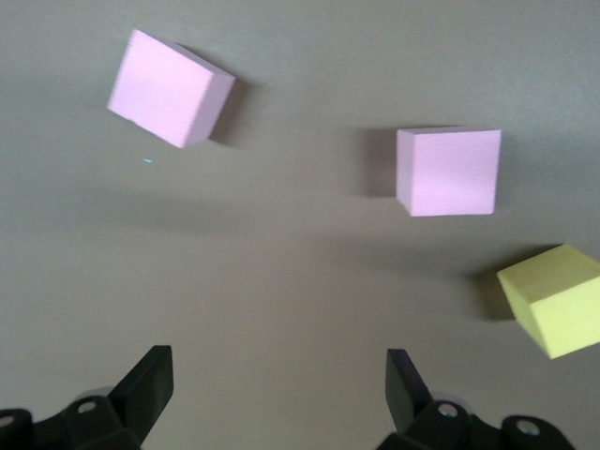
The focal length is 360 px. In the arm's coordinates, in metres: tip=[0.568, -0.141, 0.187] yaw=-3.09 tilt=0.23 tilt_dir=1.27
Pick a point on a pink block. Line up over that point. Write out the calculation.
Pink block: pixel (167, 89)
Where the gripper would land: (307, 234)
Offset right in the image ~ -0.092 m
Offset up in the image ~ 0.128 m
Image right, in the arm's axes = (cos(yaw), sin(yaw)) = (cos(-3.09), sin(-3.09)) = (-0.999, -0.052)
Image up, in the arm's axes = (-sin(yaw), cos(yaw)) = (0.052, -0.999)
Move = offset right * image right + offset up * image up = -0.092 * (-0.999, -0.052) + 0.128 * (0.052, -0.999) = (0.099, -0.123) m
Target = tip + move = (0.568, -0.141) + (0.099, -0.123) = (0.667, -0.264) m
Length of the move = sqrt(0.099**2 + (-0.123)**2) = 0.158 m
Lined up to begin with (within 0.02 m)? 0.158 >= 0.02, so no
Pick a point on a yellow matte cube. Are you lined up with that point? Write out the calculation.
Yellow matte cube: pixel (553, 288)
Where the gripper would land: (307, 234)
Offset right in the image ~ 0.203 m
Offset up in the image ~ -0.029 m
Image right, in the arm's axes = (cos(yaw), sin(yaw)) = (cos(-3.09), sin(-3.09)) = (-0.999, -0.052)
Image up, in the arm's axes = (-sin(yaw), cos(yaw)) = (0.052, -0.999)
Move = offset right * image right + offset up * image up = 0.203 * (-0.999, -0.052) + (-0.029) * (0.052, -0.999) = (-0.204, 0.018) m
Target = tip + move = (0.568, -0.141) + (-0.204, 0.018) = (0.364, -0.123) m
Length of the move = sqrt((-0.204)**2 + 0.018**2) = 0.205 m
Lined up (within 0.02 m)? 0.205 >= 0.02, so no
